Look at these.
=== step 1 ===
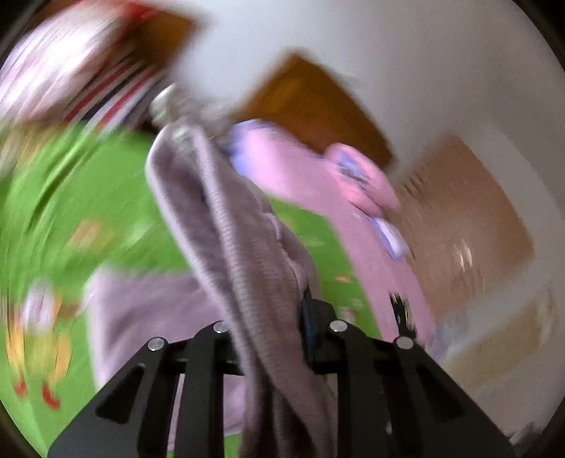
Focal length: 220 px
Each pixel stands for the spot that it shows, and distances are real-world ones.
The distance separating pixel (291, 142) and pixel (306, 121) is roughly 0.2 m.
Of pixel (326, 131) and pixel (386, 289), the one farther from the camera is pixel (326, 131).
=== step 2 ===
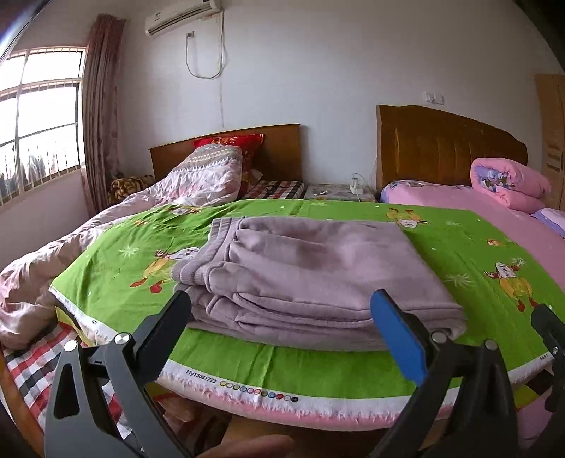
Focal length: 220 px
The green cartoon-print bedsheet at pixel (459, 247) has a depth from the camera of 0.3 m.
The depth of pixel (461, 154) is 1.2 m.
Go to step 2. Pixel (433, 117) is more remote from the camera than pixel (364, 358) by 1.0 m.
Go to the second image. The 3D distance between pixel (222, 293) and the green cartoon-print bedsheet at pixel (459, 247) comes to 0.4 m.
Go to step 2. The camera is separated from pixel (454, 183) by 1.3 m.
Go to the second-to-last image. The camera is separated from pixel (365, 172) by 1.5 m.
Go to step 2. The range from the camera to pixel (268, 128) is 1.6 m.
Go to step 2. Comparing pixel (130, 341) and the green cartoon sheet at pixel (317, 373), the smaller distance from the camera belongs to pixel (130, 341).
